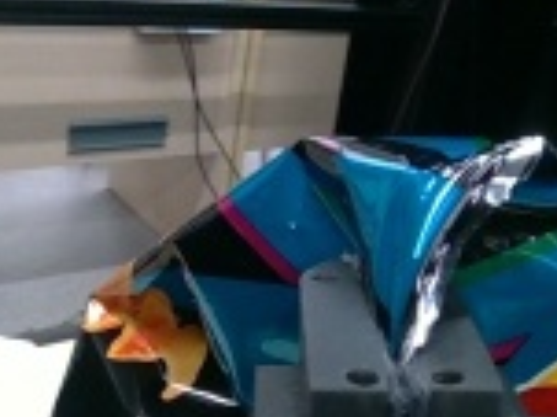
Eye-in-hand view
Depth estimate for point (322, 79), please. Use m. The camera is 1.86 meters from point (322, 79).
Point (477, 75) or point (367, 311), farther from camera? Point (477, 75) lies farther out.
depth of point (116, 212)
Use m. Depth: 2.19 meters.
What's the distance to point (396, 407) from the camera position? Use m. I'd estimate 0.08 meters.
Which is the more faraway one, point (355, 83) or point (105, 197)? Point (105, 197).
